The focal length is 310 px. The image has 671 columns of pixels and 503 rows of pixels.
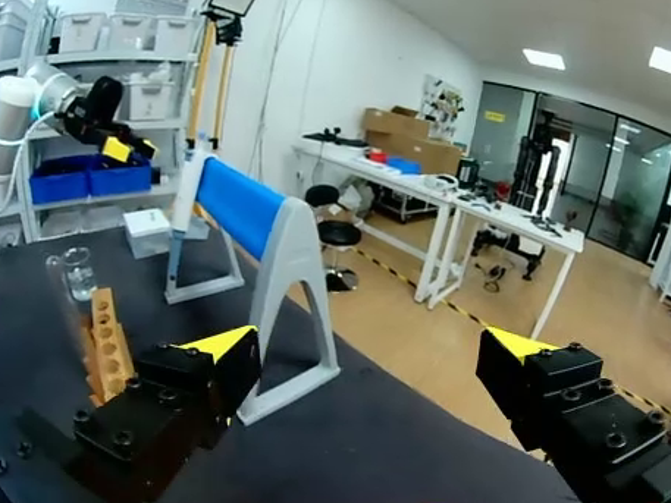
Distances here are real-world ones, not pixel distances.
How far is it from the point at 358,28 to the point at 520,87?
356.4 cm

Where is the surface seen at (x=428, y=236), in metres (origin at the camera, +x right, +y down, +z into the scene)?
(0.975, -0.150, 3.175)

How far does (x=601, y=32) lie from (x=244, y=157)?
12.491 ft

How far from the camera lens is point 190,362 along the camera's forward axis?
68 mm

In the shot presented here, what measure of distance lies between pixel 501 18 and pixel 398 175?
8.379ft

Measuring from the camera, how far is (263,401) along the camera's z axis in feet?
1.17

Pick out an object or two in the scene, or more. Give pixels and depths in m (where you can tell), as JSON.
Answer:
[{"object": "rack", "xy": [109, 342]}, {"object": "stand", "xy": [256, 232], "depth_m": 0.307}]

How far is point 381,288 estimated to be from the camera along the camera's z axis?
2.16 meters

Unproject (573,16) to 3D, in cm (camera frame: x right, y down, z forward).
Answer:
(221.1, -221.2, 161.9)

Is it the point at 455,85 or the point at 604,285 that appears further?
the point at 455,85

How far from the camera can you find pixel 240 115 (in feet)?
7.85

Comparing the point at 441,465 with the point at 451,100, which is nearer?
the point at 441,465

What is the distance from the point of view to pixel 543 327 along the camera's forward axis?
1803 millimetres

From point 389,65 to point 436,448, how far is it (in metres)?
3.87

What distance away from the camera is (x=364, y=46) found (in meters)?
2.88

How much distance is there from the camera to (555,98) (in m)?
3.92

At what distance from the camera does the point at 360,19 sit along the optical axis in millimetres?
2662

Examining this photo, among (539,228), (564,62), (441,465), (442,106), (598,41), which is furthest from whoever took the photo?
(442,106)
